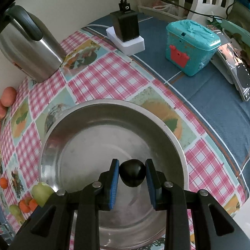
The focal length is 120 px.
[request] How much is the distance from the charger located at [126, 31] to the small dark fruit located at [132, 175]? In cm, please.
[reply] 22.5 cm.
[request] I need to know which is nearer the camera, the teal box located at [190, 48] or the charger located at [126, 31].
[reply] The teal box.
[request] What's the distance to point [73, 107] from the camera position? In cm, please.
[reply] 16.4 cm.
[request] The small dark fruit located at [132, 175] vs point [98, 198], which is nearer the lens?
[reply] Point [98, 198].
[request] Say whether point [153, 56] is located less than 40 cm from the camera that shot this. (yes/no)
[reply] Yes.
[request] Of point [164, 40] and point [139, 98], which lies nearer to the camera?
[reply] Point [139, 98].
[request] Please report the distance between the lens and point [203, 167]. In cm, please.
[reply] 13.7 cm.
[request] what is distance of point [60, 83] to the camera
In cm, please.
[reply] 22.6 cm.
